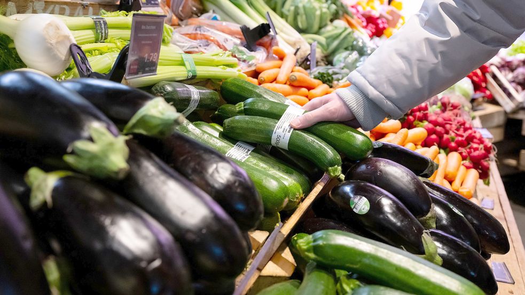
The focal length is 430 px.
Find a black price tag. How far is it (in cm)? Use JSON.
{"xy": [145, 45], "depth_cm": 65.3}
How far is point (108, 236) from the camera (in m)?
0.342
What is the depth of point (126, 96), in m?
0.414
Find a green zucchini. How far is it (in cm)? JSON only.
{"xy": [320, 129], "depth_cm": 67.8}
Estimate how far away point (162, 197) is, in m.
0.368
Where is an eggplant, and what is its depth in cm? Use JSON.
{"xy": [186, 215], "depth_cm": 36.6}
